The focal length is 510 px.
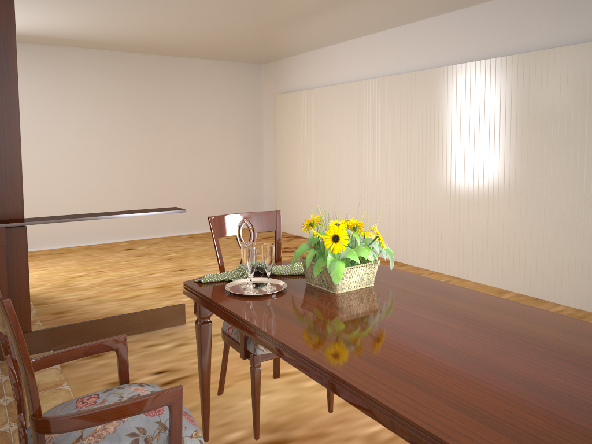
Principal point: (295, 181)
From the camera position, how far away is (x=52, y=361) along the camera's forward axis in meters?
1.33

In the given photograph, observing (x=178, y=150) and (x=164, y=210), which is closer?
(x=164, y=210)

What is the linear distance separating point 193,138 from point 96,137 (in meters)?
1.29

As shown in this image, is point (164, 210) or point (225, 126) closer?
point (164, 210)

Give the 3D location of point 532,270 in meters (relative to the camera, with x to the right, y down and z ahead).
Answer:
(1.89, 0.71, 4.10)

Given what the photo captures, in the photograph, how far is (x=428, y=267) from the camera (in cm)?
502

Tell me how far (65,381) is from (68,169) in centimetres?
415

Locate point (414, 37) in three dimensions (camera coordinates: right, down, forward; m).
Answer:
(1.19, -1.44, 5.14)

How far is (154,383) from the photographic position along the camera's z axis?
2659 millimetres

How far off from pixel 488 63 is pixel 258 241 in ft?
11.6

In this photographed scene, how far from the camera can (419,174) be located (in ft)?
16.6

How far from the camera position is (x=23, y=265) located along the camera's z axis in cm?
298

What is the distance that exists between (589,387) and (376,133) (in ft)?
15.4

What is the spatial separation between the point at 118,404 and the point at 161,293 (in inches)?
131

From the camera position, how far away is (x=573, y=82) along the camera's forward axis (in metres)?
3.75

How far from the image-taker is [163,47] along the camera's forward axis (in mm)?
6292

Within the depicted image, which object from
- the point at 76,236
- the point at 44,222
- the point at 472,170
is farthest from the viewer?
the point at 76,236

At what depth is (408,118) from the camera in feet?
16.9

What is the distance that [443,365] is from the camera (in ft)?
3.54

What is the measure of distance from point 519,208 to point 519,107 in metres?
0.82

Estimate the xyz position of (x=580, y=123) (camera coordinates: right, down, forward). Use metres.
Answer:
(2.07, -0.42, 3.73)

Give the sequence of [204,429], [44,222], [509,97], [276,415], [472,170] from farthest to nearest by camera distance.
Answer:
[472,170]
[509,97]
[44,222]
[276,415]
[204,429]
